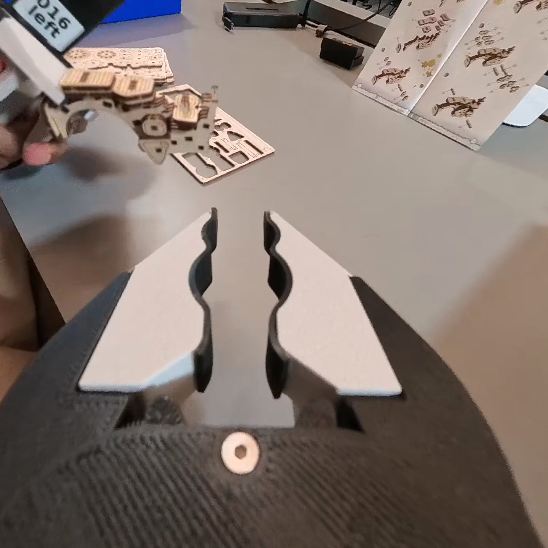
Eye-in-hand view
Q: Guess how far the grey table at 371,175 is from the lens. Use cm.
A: 30.7 centimetres.
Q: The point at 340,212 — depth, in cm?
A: 27.1 centimetres.
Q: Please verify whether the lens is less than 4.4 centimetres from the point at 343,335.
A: No.
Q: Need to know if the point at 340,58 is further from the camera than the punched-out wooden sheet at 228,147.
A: Yes.
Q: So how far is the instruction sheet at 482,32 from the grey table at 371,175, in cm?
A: 20.5 centimetres.
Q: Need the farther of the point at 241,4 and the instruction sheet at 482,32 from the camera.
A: The point at 241,4.
